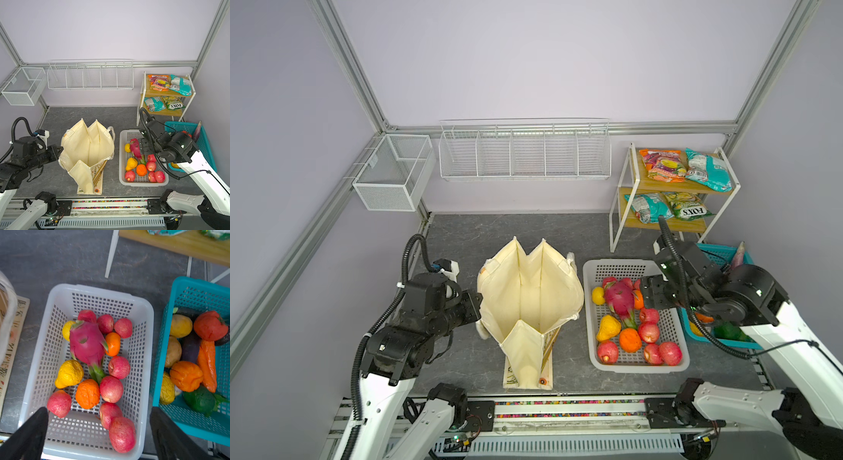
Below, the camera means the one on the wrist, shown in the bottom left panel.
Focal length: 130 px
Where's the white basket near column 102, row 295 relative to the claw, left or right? Right, I think.
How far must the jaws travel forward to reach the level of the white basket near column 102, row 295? Around 0.28 metres forward.
